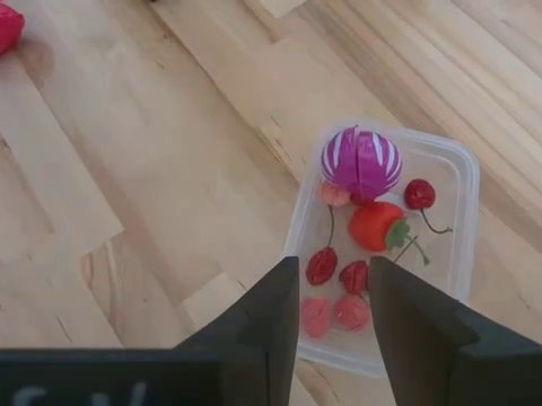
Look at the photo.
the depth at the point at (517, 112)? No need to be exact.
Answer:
The camera is 33 cm from the point at (517, 112).
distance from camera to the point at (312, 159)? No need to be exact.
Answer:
33 cm, roughly.
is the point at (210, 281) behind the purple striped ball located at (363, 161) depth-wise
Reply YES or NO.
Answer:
YES.
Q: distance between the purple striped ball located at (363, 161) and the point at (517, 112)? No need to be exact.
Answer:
I get 21 cm.
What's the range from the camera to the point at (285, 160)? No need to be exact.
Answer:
Roughly 33 cm from the viewpoint.
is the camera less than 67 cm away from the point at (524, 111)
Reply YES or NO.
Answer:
YES.
